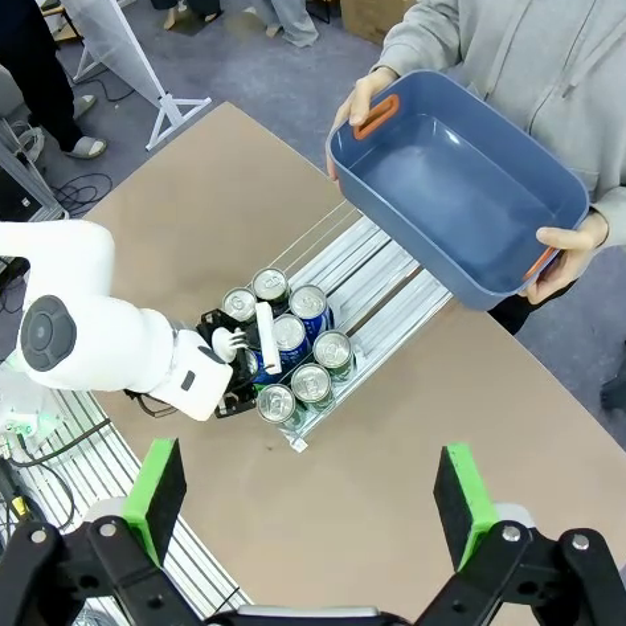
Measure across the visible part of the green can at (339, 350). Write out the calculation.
Actual span ~ 4.7 cm
Opposite edges: (324, 365), (350, 341)
Apparent span = sqrt((350 - 324)**2 + (365 - 341)**2) = 35 px
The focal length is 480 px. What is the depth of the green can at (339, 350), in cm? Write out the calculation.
Distance from the camera = focal length * actual span / apparent span = 480 * 4.7 / 35 = 64.5 cm
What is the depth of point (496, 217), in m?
0.59
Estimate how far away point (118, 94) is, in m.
2.25
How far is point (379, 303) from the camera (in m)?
0.78
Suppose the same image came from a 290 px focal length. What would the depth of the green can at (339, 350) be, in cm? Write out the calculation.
Distance from the camera = focal length * actual span / apparent span = 290 * 4.7 / 35 = 38.9 cm
